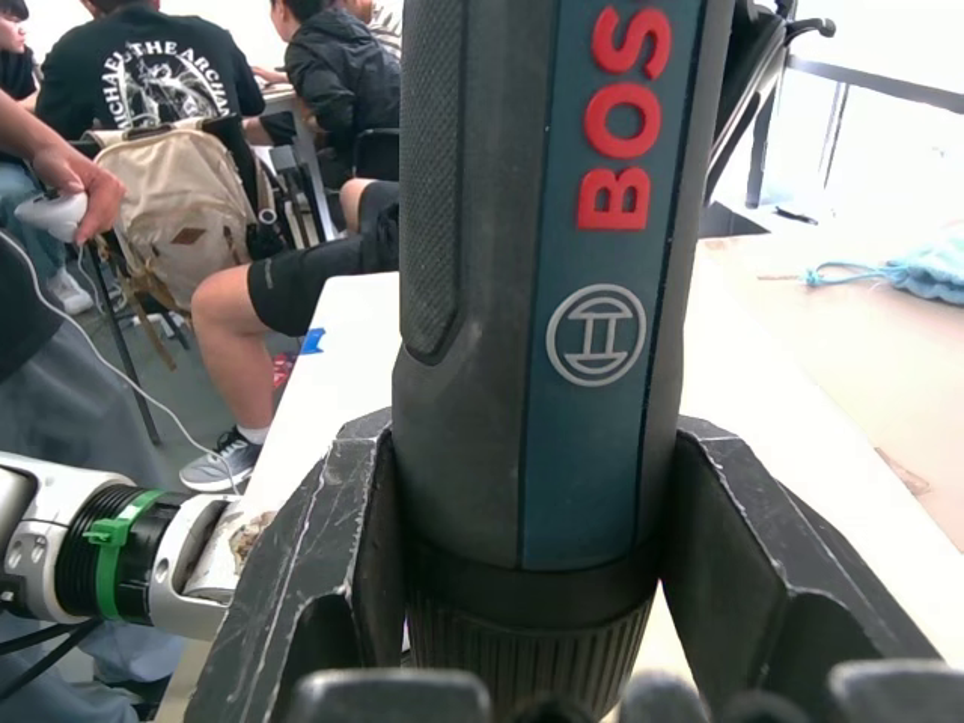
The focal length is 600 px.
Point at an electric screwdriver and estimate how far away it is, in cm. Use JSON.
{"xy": [558, 119], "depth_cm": 5.8}
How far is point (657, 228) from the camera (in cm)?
6.2
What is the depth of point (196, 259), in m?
1.234
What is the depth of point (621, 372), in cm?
6.5
